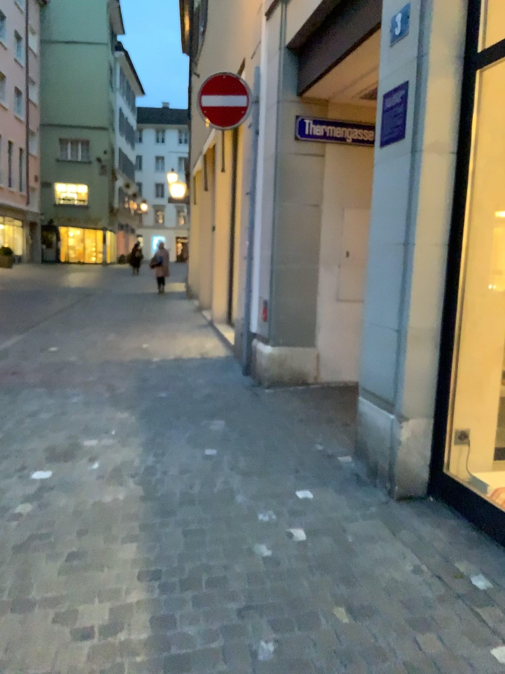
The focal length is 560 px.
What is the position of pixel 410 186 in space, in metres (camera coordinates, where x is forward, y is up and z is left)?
(2.83, 0.72, -0.80)

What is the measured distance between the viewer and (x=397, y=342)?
2994mm

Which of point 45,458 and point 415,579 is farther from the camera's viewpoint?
point 45,458

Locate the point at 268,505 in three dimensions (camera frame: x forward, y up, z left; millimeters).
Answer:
(2857, -889, -85)

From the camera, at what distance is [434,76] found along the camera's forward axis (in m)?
2.69

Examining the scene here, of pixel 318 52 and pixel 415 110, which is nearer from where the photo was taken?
pixel 415 110

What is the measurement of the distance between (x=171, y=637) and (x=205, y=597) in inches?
9.3

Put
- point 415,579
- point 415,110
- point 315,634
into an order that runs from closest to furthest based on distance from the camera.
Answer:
point 315,634
point 415,579
point 415,110

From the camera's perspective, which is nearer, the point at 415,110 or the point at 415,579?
the point at 415,579

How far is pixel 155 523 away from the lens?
2.64m

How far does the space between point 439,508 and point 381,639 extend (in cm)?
111

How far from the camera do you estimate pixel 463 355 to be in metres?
2.89

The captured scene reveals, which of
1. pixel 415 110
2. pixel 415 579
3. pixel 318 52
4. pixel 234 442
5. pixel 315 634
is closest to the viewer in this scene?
pixel 315 634

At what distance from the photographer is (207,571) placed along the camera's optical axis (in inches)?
89.0

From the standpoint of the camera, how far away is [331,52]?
410 cm

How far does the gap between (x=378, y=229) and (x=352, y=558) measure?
1.68 meters

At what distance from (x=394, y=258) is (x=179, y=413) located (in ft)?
7.16

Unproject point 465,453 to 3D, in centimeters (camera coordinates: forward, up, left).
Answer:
(297, -65, -113)

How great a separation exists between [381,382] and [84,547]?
67.8 inches

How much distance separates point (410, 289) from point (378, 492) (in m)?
1.10

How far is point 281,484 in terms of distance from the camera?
312cm

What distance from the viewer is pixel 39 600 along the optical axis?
2.06m

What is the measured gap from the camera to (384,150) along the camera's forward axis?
3.01 metres
